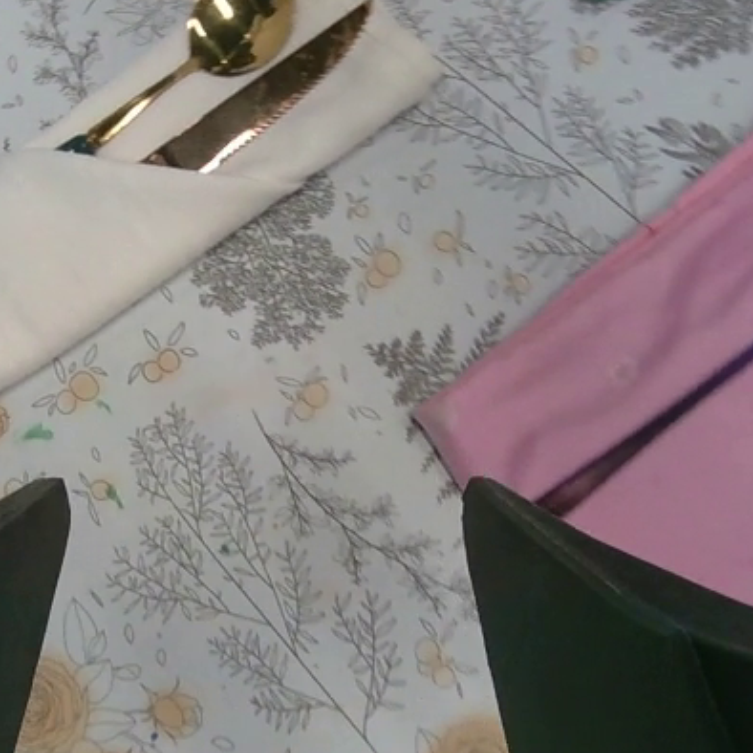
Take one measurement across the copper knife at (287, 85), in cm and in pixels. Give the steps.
Physical size ~ 9.2 cm
Endpoints: (174, 167), (363, 30)
Size in pixels = sqrt((363 - 174)**2 + (167 - 30)**2) = 233 px
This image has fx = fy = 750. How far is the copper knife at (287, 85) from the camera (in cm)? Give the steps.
Depth = focal length * physical size / size in pixels = 750 * 9.2 / 233 = 29.6 cm
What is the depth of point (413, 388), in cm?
29.2
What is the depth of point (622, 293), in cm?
26.8
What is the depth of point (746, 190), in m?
0.268
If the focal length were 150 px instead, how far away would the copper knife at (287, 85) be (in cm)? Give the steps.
Depth = focal length * physical size / size in pixels = 150 * 9.2 / 233 = 5.9 cm
